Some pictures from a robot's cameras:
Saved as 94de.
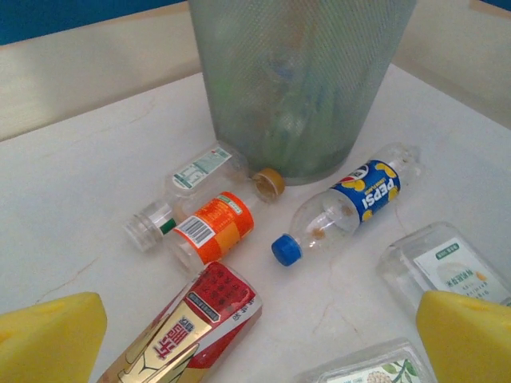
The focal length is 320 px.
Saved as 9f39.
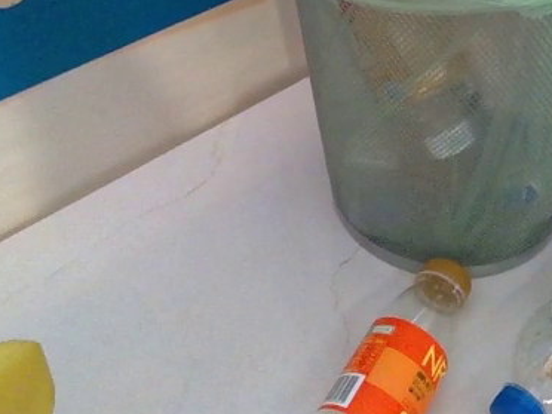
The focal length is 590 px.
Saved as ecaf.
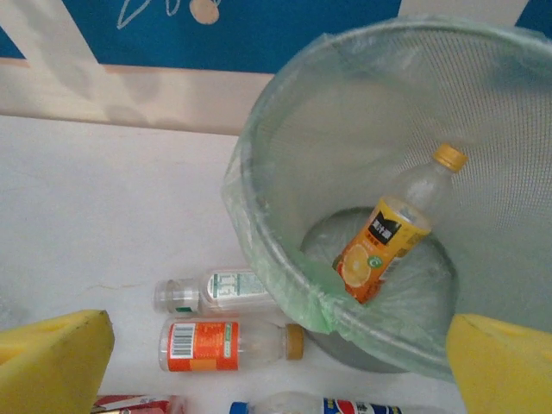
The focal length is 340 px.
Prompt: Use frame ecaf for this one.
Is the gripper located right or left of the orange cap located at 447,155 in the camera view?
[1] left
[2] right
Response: [1] left

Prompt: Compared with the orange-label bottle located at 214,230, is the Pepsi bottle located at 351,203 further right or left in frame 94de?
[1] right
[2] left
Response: [1] right

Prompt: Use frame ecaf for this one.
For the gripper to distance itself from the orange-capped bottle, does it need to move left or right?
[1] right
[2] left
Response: [2] left

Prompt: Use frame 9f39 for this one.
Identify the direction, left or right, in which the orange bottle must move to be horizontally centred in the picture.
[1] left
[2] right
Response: [1] left

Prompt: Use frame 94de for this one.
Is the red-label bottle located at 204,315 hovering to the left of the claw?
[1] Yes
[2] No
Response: [1] Yes

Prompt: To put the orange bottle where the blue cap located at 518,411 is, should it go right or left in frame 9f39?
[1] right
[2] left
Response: [1] right

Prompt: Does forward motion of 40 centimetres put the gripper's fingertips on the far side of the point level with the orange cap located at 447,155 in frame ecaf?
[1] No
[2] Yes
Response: [2] Yes

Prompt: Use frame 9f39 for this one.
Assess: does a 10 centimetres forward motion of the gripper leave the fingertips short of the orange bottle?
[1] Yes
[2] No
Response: [1] Yes

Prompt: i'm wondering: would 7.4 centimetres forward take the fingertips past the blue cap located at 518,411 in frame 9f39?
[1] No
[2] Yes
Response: [1] No

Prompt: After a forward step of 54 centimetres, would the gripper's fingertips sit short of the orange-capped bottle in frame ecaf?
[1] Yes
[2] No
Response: [2] No

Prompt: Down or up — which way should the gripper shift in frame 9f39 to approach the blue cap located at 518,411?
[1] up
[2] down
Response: [2] down

